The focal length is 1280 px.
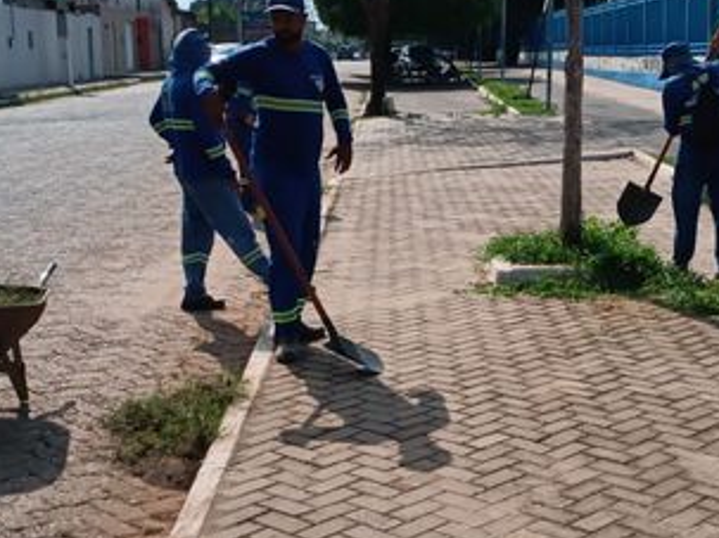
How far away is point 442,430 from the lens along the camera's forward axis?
5.14 m

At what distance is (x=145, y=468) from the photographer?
5.06m

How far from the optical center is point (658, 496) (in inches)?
169

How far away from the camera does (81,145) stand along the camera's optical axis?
66.3ft

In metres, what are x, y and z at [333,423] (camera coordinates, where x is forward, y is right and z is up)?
(5.29, -0.10, -0.64)

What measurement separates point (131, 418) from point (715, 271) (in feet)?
14.7

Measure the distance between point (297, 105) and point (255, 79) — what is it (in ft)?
0.79

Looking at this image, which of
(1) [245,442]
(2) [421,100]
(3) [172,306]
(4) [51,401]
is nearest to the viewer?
(1) [245,442]

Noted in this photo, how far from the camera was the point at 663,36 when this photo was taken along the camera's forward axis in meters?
36.9

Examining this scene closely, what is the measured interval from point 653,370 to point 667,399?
1.61 feet

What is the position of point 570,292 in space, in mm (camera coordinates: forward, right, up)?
(7712, 1291, -144)

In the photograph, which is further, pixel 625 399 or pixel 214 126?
pixel 214 126

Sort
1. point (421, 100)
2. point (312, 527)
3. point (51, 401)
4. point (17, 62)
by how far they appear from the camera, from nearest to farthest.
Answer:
point (312, 527)
point (51, 401)
point (421, 100)
point (17, 62)

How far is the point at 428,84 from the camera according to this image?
4434 cm

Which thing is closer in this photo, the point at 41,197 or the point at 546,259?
the point at 546,259

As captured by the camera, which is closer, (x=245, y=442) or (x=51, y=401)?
(x=245, y=442)

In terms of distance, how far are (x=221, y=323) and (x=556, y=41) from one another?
56.0 meters

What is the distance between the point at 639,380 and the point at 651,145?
42.2 feet

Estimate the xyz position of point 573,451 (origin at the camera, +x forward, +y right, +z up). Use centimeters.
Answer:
(481, 82, -70)

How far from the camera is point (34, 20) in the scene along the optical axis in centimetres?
4813

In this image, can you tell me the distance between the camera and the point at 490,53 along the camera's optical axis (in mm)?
70019

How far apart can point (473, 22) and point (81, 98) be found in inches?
640

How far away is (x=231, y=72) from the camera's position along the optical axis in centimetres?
634
